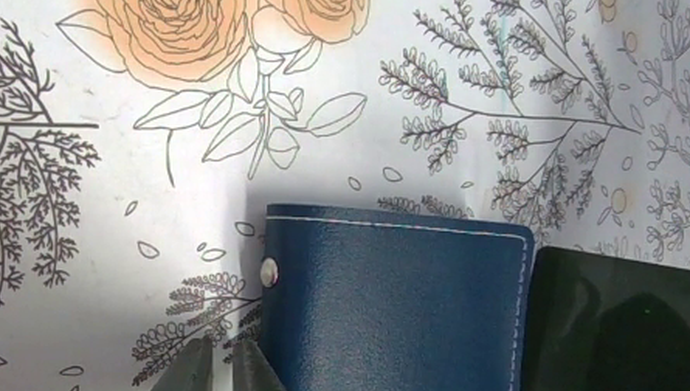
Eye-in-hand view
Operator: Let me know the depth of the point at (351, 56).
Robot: 6.9 inches.
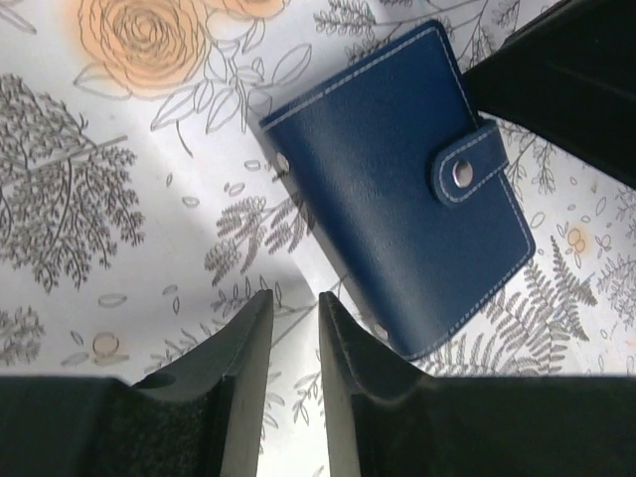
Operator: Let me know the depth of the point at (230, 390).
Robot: 2.8 inches.
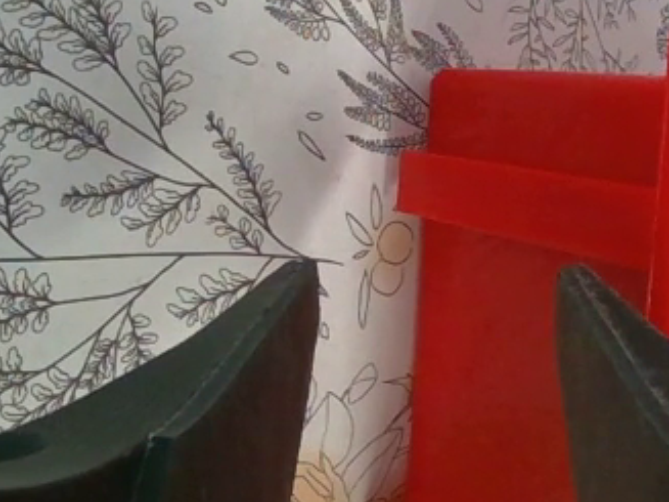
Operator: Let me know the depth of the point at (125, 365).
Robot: 6.9 inches.
